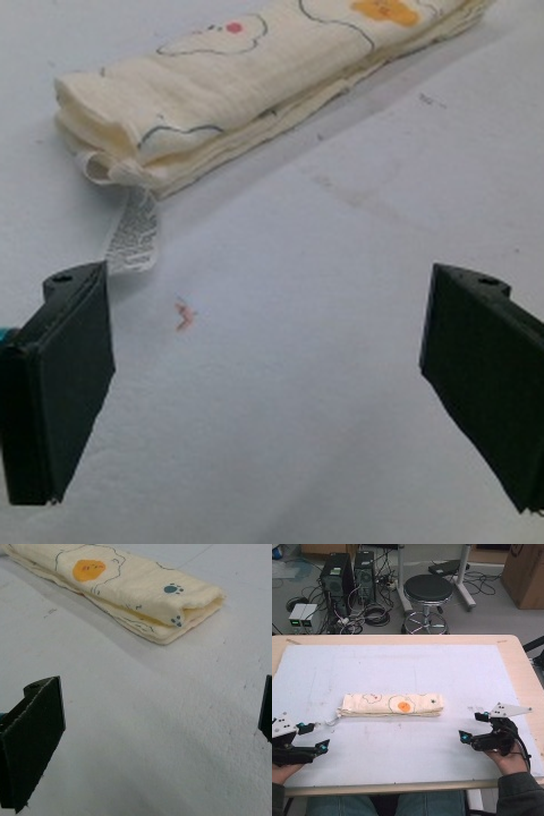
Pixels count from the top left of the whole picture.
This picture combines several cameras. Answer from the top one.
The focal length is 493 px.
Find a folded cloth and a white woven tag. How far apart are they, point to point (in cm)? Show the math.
Folded cloth: at (239, 87), depth ≈ 20.9 cm
White woven tag: at (132, 232), depth ≈ 18.6 cm
Gap across the image ≈ 7.6 cm
Depth gap = 20.9 - 18.6 = 2.3 cm
Total distance = sqrt(gap across the image^2 + depth gap^2) = sqrt(7.6^2 + 2.3^2) = 7.9 cm
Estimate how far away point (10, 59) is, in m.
0.261
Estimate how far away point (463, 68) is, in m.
0.298
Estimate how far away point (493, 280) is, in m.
0.092
